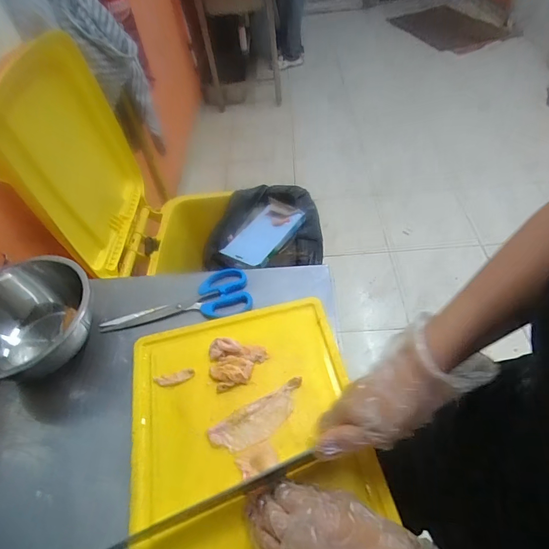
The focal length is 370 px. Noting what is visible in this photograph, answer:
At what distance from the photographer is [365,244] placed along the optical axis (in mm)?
2031

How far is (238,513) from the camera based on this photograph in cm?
35.0

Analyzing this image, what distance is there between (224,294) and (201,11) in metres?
2.490

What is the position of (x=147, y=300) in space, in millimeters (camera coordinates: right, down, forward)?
(-180, 37, 530)

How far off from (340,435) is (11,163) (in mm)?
663

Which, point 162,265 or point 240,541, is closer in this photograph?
point 240,541

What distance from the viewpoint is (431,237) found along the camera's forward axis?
211.3 centimetres

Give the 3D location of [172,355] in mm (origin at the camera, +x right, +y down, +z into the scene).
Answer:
(-126, 101, 466)

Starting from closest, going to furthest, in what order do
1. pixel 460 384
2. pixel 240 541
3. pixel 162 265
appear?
pixel 460 384 → pixel 240 541 → pixel 162 265

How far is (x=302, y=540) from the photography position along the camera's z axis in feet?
0.919

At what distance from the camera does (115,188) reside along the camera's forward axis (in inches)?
37.54

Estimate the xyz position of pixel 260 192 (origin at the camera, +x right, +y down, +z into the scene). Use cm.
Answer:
(-3.7, -22.1, 101.5)

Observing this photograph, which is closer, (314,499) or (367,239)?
(314,499)

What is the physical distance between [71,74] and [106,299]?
0.568m

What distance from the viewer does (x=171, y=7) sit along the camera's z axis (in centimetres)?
190.2

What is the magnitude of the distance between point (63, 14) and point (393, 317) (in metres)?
1.308

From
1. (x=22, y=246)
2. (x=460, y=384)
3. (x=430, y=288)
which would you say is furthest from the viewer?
(x=430, y=288)

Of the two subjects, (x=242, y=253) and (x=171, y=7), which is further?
(x=171, y=7)

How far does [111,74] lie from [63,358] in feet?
2.579

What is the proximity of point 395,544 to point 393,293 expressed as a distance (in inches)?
49.22

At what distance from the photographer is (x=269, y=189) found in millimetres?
1017

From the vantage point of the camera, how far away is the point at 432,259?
1.535 m

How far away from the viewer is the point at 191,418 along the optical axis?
412mm
